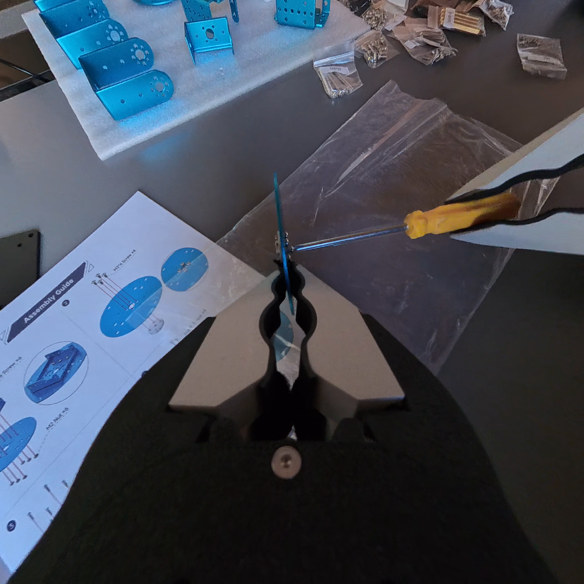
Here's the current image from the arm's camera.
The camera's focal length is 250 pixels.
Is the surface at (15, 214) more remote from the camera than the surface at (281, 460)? Yes
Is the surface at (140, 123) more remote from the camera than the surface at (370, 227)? Yes
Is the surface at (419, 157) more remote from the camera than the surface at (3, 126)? No
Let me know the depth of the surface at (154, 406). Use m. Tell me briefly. Around 0.064 meters.
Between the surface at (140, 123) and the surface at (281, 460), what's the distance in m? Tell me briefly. They're about 0.301 meters apart.
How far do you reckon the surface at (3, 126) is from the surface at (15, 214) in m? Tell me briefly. Best guess: 0.118 meters.
